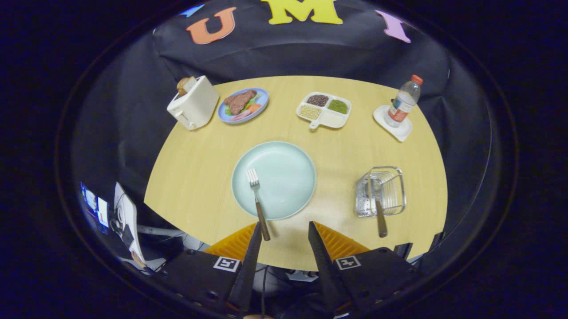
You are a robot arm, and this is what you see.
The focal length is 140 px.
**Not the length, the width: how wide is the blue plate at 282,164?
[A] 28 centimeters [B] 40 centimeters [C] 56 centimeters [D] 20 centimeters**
D

